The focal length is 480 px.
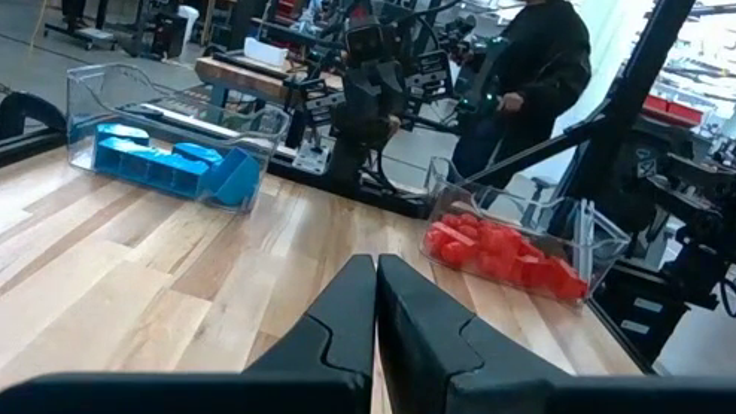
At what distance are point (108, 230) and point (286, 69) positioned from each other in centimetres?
167.1

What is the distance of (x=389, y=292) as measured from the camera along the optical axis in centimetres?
8.7

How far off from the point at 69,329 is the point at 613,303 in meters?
0.79

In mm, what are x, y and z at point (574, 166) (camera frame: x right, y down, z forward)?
(319, -64, 770)

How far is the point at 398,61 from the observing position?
2.356 feet

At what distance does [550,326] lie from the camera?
1.878ft

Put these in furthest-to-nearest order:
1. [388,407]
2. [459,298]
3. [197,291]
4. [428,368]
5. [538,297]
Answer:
1. [538,297]
2. [459,298]
3. [197,291]
4. [388,407]
5. [428,368]

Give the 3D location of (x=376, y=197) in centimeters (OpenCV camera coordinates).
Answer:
(1.2, -1.6, 77.4)

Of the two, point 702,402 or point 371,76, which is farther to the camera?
point 371,76

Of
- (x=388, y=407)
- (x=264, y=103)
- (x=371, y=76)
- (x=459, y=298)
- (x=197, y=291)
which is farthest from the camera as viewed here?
(x=264, y=103)

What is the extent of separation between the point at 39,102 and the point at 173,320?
16.14 inches

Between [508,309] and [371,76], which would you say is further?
[371,76]

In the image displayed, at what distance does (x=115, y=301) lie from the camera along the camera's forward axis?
14.14 inches

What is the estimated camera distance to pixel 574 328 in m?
0.59

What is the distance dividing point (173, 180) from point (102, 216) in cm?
11.0

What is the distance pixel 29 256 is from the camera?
0.37 meters

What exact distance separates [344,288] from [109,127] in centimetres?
63.3

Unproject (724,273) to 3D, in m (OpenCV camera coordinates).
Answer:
(0.574, 0.106, 0.816)

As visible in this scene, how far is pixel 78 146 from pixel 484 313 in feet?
1.77

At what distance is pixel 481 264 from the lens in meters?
0.63

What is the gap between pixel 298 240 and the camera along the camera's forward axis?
1.864ft

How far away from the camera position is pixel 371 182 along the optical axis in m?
0.81

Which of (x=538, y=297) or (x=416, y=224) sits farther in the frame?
(x=416, y=224)
